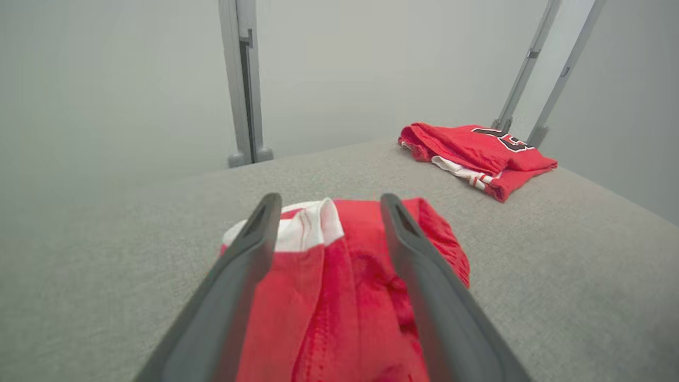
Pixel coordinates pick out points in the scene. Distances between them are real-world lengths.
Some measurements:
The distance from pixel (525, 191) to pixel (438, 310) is 34.1 centimetres.
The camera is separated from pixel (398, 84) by 75.1 centimetres.
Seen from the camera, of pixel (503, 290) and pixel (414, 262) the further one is pixel (503, 290).
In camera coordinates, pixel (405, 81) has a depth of 75.8 centimetres.
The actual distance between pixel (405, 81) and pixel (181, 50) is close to 56.7 centimetres.
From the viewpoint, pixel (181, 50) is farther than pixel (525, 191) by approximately 13.8 centimetres.
